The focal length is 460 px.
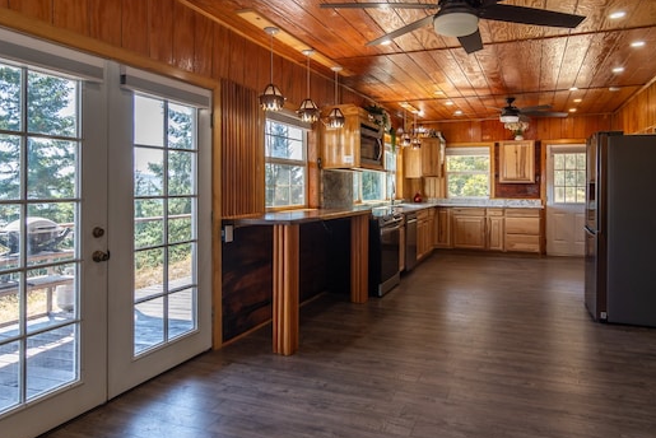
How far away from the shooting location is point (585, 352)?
129 inches

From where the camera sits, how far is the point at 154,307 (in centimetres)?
294

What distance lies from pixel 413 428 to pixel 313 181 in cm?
304

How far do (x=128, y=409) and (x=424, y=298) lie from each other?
3.24 m

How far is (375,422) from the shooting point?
2.33 metres

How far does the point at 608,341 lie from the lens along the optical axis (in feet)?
11.5

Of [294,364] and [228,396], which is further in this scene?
[294,364]

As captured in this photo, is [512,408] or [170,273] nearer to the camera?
[512,408]

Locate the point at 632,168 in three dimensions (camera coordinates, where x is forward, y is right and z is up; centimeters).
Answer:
(380, 259, 43)

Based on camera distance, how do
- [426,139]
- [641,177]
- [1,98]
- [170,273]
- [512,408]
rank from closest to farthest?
1. [1,98]
2. [512,408]
3. [170,273]
4. [641,177]
5. [426,139]

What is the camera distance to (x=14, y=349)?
7.04ft

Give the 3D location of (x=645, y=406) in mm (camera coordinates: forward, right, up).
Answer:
(2437, 1731, -1025)

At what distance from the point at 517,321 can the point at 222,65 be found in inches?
129

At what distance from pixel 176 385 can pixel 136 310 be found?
516 millimetres

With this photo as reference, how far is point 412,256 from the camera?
6.36m

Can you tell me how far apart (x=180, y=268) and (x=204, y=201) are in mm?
489

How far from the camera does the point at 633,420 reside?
2288 mm

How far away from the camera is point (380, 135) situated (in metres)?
5.55

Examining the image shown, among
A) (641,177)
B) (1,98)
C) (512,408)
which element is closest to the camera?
(1,98)

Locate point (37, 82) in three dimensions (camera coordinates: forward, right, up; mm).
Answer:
(2204, -1368, 647)

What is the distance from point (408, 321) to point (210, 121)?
2.39 meters

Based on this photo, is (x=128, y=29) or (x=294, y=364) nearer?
(x=128, y=29)

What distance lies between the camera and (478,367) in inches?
119
